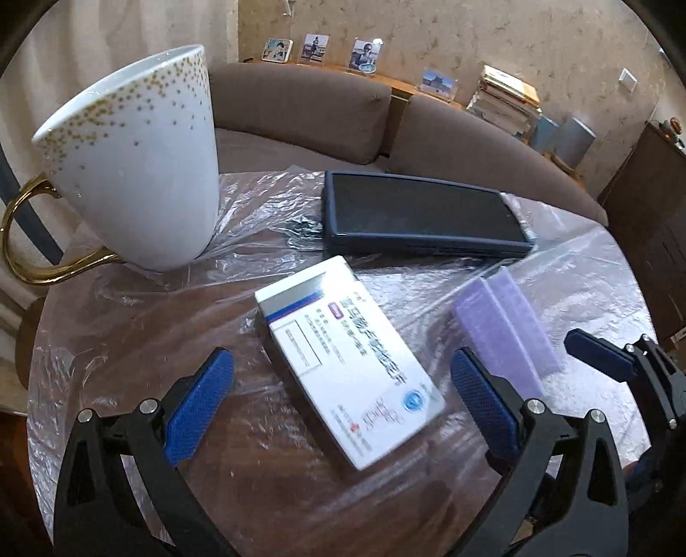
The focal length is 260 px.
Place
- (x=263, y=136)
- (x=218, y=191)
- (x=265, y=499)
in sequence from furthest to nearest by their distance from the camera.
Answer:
(x=263, y=136)
(x=218, y=191)
(x=265, y=499)

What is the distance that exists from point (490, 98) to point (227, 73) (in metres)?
1.160

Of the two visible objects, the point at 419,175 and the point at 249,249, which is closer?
the point at 249,249

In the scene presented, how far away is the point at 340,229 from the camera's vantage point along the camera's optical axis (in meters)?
0.161

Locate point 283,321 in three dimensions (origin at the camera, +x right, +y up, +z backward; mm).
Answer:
(-28, -20, -127)

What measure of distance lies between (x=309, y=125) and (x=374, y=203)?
3.180ft

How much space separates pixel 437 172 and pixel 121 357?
102.0 cm

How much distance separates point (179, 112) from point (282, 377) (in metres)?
0.130

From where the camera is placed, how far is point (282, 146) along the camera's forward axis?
1025 mm

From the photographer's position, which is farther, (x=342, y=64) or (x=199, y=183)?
(x=342, y=64)

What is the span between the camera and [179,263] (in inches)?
5.29

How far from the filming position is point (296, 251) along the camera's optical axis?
168 millimetres

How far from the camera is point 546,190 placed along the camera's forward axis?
70.5cm

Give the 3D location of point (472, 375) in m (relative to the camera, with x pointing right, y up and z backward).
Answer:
(0.056, -0.040, -0.097)

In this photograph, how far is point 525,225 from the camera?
0.630 feet

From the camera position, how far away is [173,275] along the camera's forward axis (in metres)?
0.147

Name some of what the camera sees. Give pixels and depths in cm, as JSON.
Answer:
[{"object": "blue case", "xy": [420, 214], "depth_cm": 17.6}, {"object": "card", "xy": [506, 330], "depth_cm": 11.4}, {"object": "plastic-covered round table", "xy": [129, 351], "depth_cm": 11.7}, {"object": "white medicine box", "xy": [347, 364], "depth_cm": 12.0}, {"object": "brown sofa", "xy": [300, 112], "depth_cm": 91.2}, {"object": "white mug", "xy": [142, 172], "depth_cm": 7.3}]

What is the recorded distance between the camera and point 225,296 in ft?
0.481
